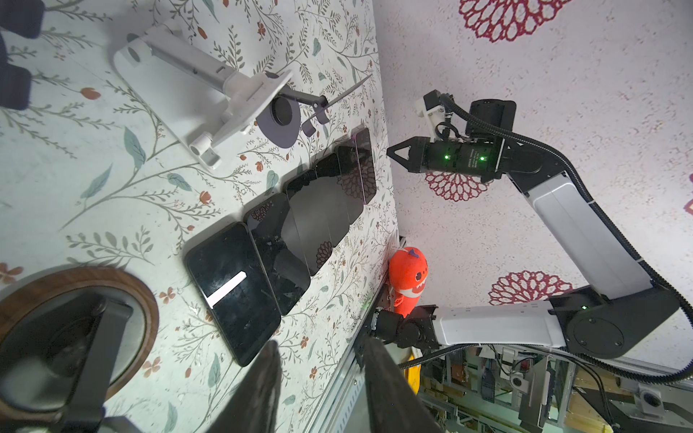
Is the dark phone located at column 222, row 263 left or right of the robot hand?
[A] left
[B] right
A
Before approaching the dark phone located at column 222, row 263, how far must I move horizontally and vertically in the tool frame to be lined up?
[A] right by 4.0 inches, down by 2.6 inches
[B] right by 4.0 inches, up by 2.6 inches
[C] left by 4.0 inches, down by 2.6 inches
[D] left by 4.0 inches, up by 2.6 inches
C
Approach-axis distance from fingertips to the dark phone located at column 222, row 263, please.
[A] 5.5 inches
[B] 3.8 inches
A
